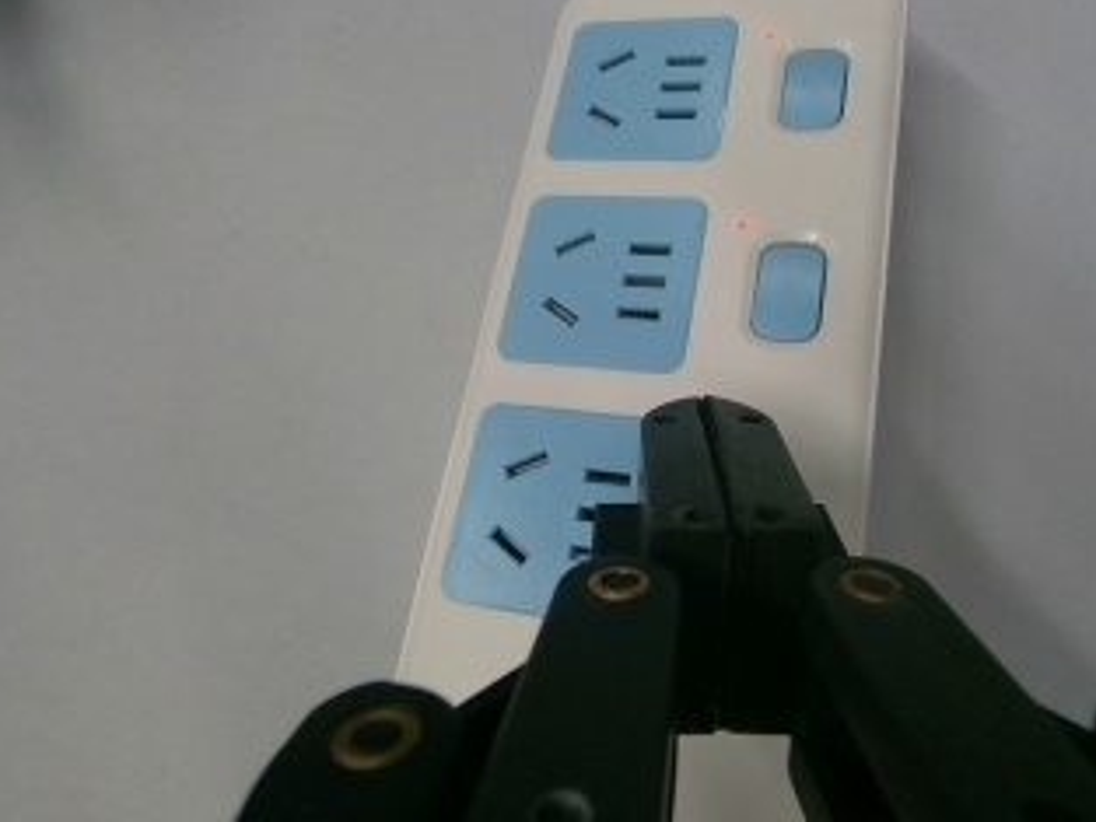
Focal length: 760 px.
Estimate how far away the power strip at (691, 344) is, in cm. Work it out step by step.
Real size ≈ 6.9 cm
Edge pixels: (493, 296), (877, 389)
Size in the image = sqrt((877 - 493)^2 + (389 - 296)^2) = 395 px
Distance = focal length * real size / size in the image = 760 * 6.9 / 395 = 13.3 cm
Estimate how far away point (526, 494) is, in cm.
12.6
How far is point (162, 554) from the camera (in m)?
0.176
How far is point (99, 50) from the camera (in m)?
0.248
